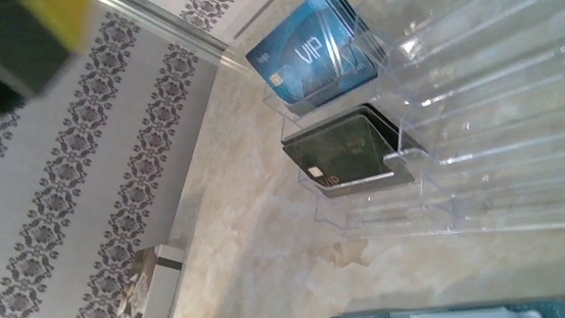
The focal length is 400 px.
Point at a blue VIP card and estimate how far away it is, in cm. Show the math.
Location: (315, 51)
Opposite edges: (287, 17), (345, 93)
Apparent size = √((345 - 287)² + (93 - 17)²) = 96 px
Actual size ≈ 5.8 cm
Depth = focal length × actual size / apparent size = 400 × 5.8 / 96 = 24.2 cm
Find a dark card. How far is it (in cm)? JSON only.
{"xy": [345, 153], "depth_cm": 26.1}
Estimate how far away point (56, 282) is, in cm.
70.5
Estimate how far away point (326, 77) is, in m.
0.255
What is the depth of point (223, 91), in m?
0.756
